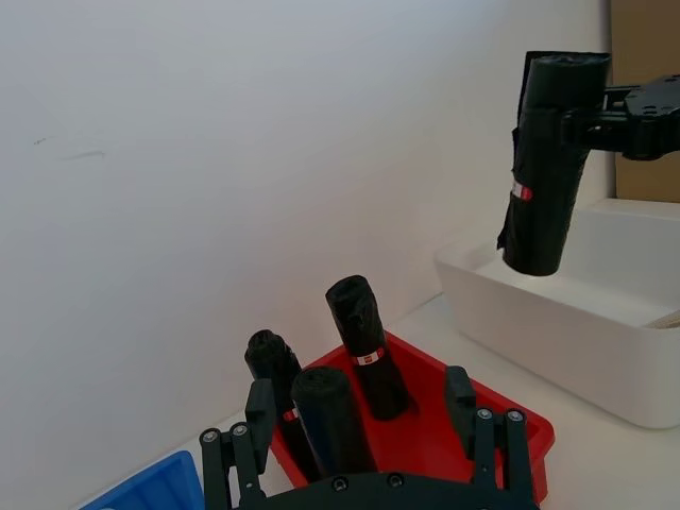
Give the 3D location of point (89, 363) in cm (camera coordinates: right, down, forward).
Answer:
(-26.8, 12.2, 44.1)

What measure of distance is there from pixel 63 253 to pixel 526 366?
1.632ft

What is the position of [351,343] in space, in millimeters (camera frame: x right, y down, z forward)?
(9, 91, 404)

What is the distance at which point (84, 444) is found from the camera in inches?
17.76

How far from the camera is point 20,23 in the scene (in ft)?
1.223

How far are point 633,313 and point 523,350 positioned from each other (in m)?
0.159

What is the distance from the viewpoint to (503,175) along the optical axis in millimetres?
695

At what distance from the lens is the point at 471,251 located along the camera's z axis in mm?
577

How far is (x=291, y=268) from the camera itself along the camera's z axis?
53.8 centimetres

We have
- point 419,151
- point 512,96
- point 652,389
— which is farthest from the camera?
point 512,96

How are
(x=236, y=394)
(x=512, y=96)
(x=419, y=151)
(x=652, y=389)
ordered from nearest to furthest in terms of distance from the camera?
(x=652, y=389)
(x=236, y=394)
(x=419, y=151)
(x=512, y=96)

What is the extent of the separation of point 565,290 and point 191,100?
529 millimetres

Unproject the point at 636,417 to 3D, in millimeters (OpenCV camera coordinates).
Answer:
(253, 144, 355)

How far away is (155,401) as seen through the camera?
482 mm

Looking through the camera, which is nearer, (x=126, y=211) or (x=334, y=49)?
(x=126, y=211)

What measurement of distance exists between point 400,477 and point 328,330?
18.28 inches

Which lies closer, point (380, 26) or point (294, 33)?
point (294, 33)

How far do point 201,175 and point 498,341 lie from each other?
0.386 m

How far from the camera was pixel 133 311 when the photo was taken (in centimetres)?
45.4

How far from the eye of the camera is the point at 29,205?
1.296 feet

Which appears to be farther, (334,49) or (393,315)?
(393,315)

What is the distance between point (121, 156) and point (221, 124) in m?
0.110

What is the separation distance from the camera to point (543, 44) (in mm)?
686
